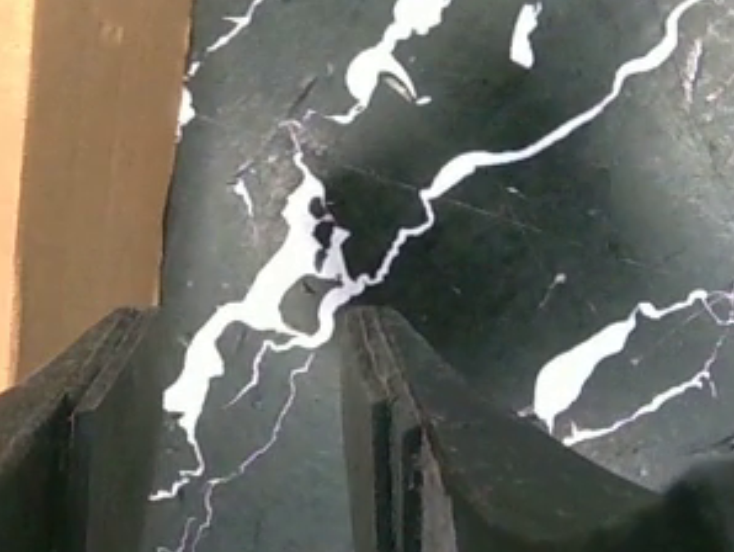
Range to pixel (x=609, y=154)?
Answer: 0.179 m
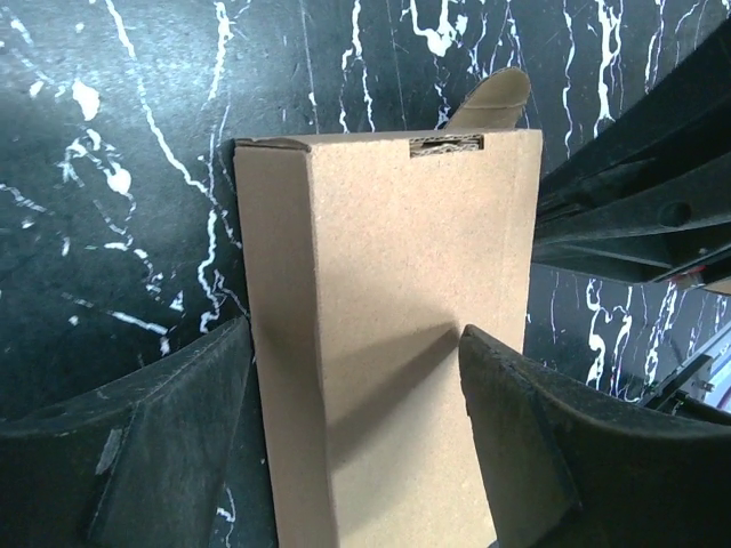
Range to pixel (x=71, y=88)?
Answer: 0.116 m
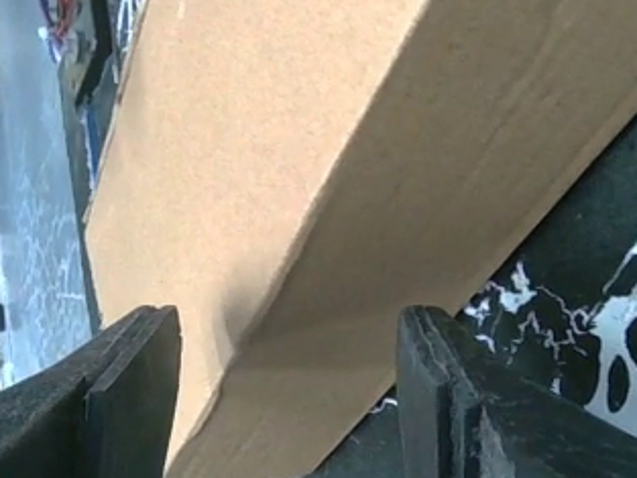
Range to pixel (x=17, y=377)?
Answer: 0.770 m
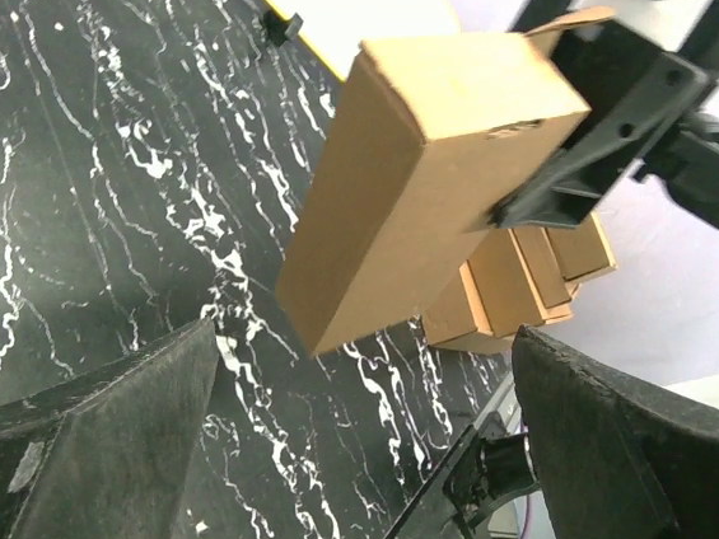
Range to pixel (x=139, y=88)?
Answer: 0.355 m
